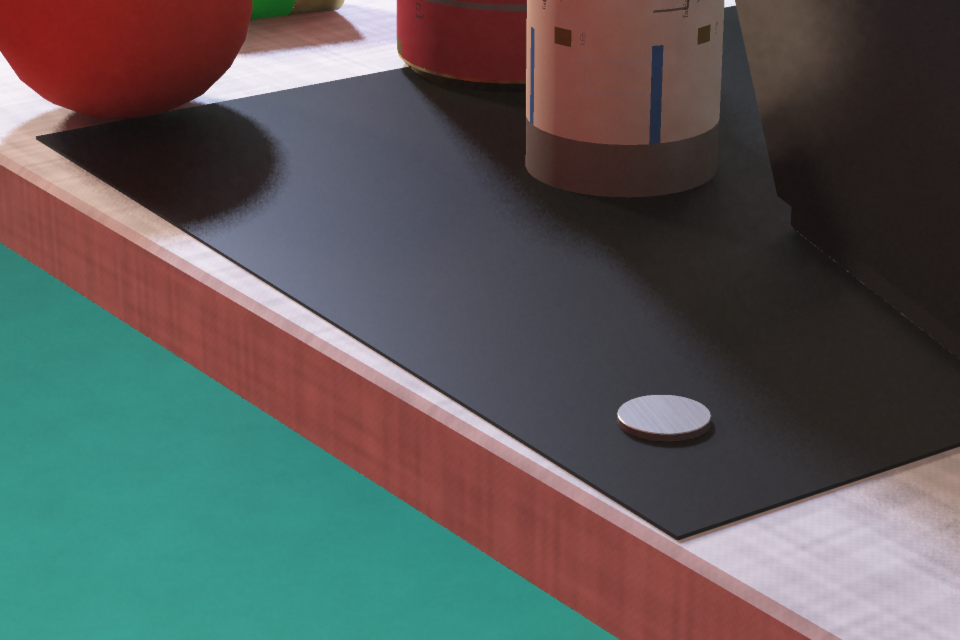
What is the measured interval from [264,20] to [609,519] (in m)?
0.381

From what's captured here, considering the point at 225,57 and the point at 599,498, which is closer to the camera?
the point at 599,498

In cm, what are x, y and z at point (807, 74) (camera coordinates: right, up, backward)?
(7.8, 5.9, -56.6)

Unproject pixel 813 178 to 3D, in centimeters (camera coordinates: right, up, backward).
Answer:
(8.3, 3.5, -58.9)

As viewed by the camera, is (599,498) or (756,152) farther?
(756,152)

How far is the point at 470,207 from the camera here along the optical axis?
63.6 centimetres

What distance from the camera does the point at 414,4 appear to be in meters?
0.735

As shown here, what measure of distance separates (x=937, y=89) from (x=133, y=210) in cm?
23.6

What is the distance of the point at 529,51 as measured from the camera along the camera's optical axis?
649 millimetres

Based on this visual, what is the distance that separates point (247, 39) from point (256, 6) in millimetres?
16

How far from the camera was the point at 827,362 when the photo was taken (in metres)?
0.540

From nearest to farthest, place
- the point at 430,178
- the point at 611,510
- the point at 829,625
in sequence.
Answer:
the point at 829,625 < the point at 611,510 < the point at 430,178

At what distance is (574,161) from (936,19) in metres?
0.176

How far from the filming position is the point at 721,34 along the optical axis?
2.119ft

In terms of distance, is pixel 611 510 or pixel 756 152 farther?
pixel 756 152

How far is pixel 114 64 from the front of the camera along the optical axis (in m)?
0.672

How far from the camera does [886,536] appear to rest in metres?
0.464

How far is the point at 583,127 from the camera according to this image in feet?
2.095

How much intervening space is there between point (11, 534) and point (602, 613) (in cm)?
167.9

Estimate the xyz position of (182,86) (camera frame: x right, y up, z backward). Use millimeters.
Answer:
(-86, 68, -687)

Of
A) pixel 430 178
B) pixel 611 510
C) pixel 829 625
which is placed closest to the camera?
pixel 829 625

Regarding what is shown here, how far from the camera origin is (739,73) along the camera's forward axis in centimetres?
75.2

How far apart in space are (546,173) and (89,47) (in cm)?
13.5
